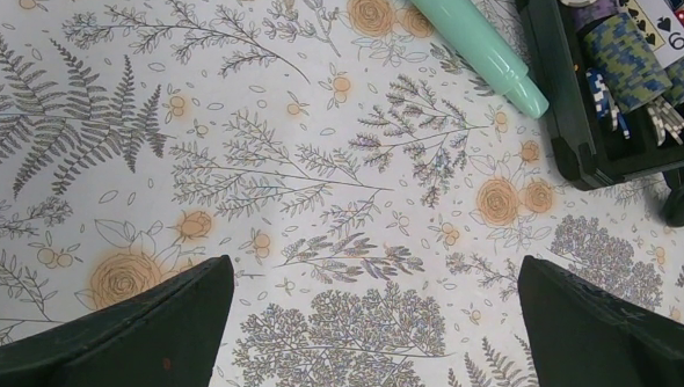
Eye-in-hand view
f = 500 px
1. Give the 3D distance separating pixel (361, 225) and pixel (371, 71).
roughly 4.7 inches
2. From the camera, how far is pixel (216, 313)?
roughly 5.4 inches
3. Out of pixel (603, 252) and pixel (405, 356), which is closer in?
pixel (405, 356)
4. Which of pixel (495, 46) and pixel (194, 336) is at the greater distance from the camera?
pixel (495, 46)
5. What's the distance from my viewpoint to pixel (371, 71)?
roughly 15.3 inches
